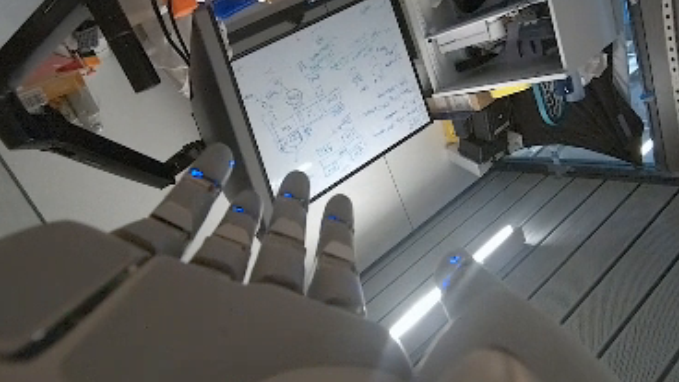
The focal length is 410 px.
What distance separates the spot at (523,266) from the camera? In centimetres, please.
208.5
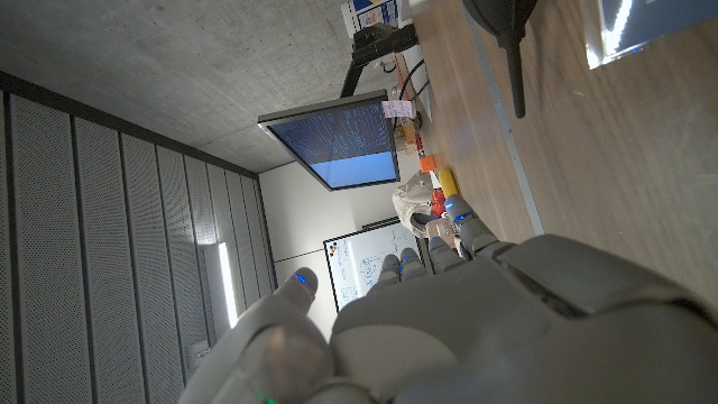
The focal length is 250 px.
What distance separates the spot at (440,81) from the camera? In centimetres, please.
46.8
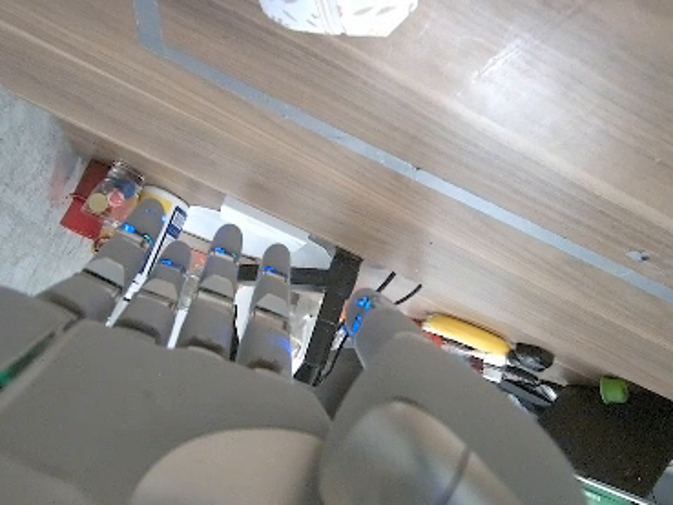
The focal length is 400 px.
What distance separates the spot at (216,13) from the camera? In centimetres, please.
24.9
